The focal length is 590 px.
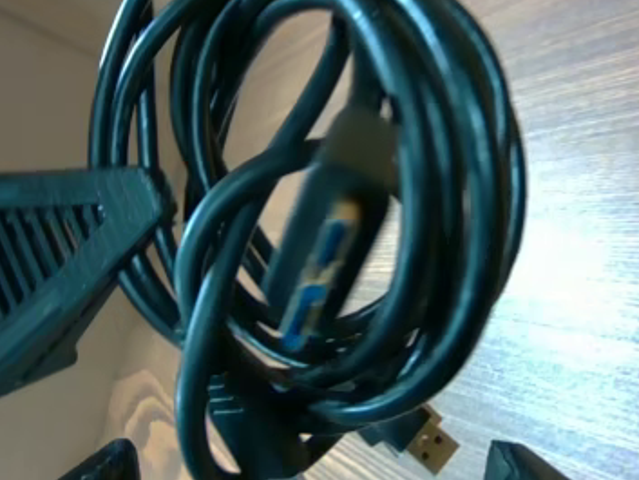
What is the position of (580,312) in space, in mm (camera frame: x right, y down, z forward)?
(141, 39, 315)

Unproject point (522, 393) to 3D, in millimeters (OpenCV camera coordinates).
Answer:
(115, 87, 329)

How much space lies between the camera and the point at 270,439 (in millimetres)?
116

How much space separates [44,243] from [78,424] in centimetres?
87.0

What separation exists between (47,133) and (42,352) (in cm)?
81.8

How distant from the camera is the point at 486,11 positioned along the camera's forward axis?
0.457 m

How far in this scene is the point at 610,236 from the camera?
31.4 cm

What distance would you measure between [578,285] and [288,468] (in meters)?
0.254

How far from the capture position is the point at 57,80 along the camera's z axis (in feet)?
2.920

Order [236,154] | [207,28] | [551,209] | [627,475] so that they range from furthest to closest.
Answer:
[236,154] → [551,209] → [627,475] → [207,28]

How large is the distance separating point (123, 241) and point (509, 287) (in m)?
0.267

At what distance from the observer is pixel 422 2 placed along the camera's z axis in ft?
0.297

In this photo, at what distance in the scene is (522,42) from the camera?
415 mm

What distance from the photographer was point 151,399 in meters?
0.791

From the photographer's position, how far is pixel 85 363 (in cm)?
92.0

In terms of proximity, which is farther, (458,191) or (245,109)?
(245,109)

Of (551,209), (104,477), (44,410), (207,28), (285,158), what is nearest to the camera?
(104,477)

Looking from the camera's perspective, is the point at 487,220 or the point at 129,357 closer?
the point at 487,220

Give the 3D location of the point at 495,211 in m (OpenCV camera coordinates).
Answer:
(0.026, -0.004, 0.087)

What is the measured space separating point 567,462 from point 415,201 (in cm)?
26.4

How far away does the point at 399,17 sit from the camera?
9.3cm

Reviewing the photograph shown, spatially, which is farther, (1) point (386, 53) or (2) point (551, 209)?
(2) point (551, 209)
